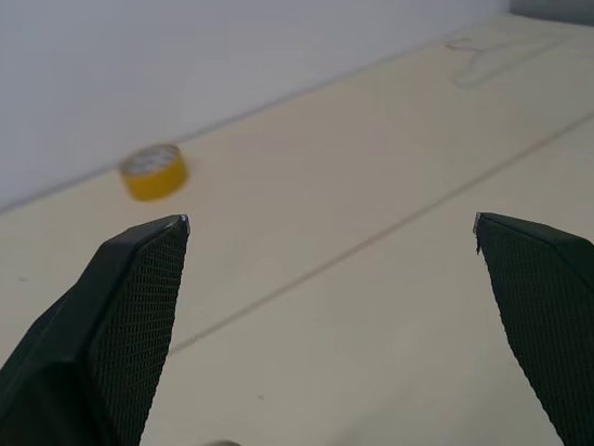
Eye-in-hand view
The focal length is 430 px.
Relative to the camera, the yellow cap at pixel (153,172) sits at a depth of 53 centimeters.
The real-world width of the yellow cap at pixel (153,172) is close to 8 centimeters.
